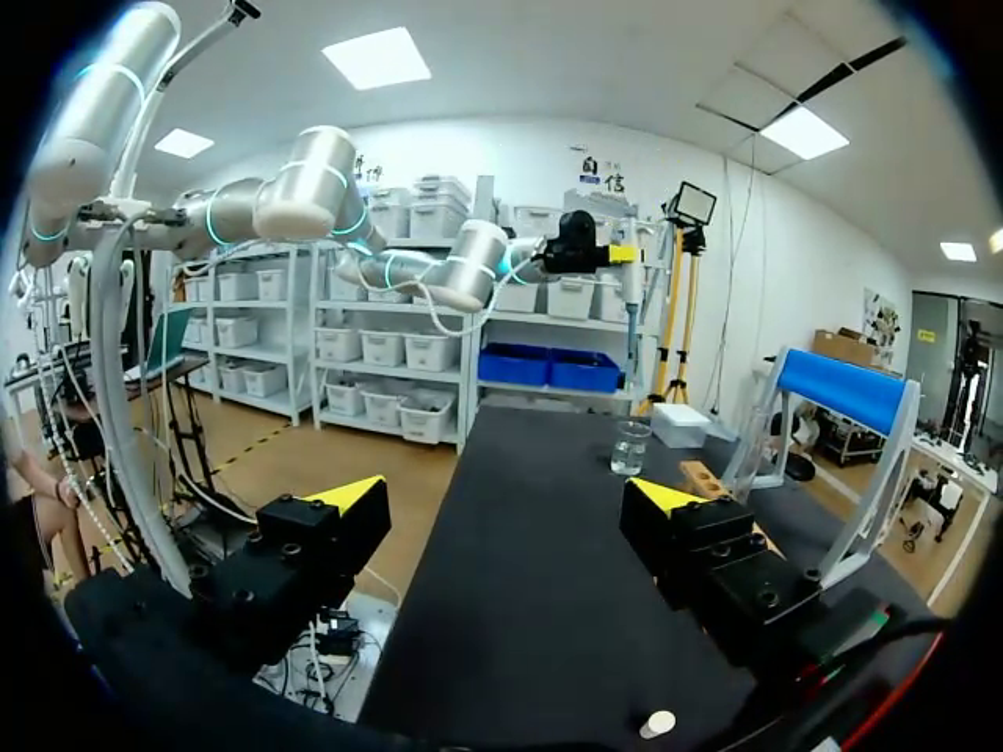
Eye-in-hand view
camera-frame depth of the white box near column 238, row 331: around 88 inches
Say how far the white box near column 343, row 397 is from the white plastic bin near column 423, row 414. around 29 inches
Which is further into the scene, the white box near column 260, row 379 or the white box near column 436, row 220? the white box near column 260, row 379
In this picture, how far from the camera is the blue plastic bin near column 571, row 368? around 75 inches
